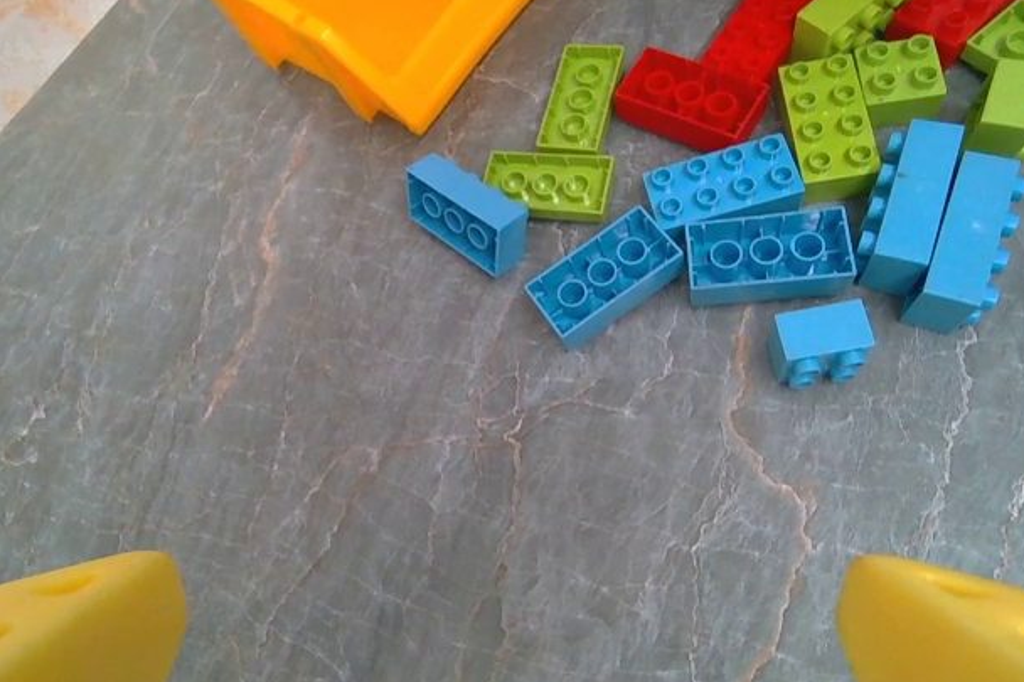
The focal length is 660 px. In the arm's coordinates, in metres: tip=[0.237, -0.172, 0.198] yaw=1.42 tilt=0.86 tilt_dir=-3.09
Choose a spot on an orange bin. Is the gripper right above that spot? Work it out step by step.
Orange bin: pixel (391, 15)
Where the gripper would land: (627, 594)
Error right in the picture: about -0.117 m
Error up in the picture: about 0.337 m
Picture right, in the arm's axes = (cos(yaw), sin(yaw)) = (cos(1.42), sin(1.42)) = (0.150, 0.989)
Picture up, in the arm's axes = (-sin(yaw), cos(yaw)) = (-0.989, 0.150)
Move = error right * picture right + error up * picture up = -0.117 * (0.150, 0.989) + 0.337 * (-0.989, 0.150) = (-0.351, -0.065) m
Goal = tip + move = (0.237, -0.172) + (-0.351, -0.065) = (-0.114, -0.237) m
Distance to move = sqrt((-0.351)^2 + (-0.065)^2) = 0.357 m
Lined up (within 0.02 m)? 0.357 >= 0.02, so no
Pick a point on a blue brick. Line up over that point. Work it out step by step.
Blue brick: pixel (607, 277)
Where the gripper would land: (627, 594)
Error right in the picture: about 0.003 m
Error up in the picture: about 0.135 m
Picture right, in the arm's axes = (cos(yaw), sin(yaw)) = (cos(1.42), sin(1.42)) = (0.150, 0.989)
Picture up, in the arm's axes = (-sin(yaw), cos(yaw)) = (-0.989, 0.150)
Move = error right * picture right + error up * picture up = 0.003 * (0.150, 0.989) + 0.135 * (-0.989, 0.150) = (-0.133, 0.023) m
Goal = tip + move = (0.237, -0.172) + (-0.133, 0.023) = (0.104, -0.149) m
Distance to move = sqrt((-0.133)^2 + 0.023^2) = 0.135 m
Already lined up (within 0.02 m)? 0.135 >= 0.02, so no
